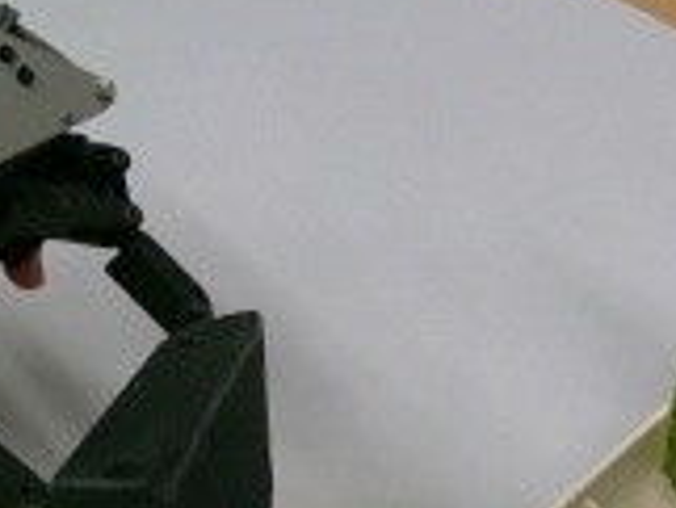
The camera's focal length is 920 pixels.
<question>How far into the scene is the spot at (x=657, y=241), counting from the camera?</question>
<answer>Around 434 millimetres.</answer>
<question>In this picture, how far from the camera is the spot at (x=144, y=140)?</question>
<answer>Around 514 millimetres.</answer>
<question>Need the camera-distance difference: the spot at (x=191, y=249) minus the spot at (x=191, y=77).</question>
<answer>Approximately -94 millimetres.</answer>
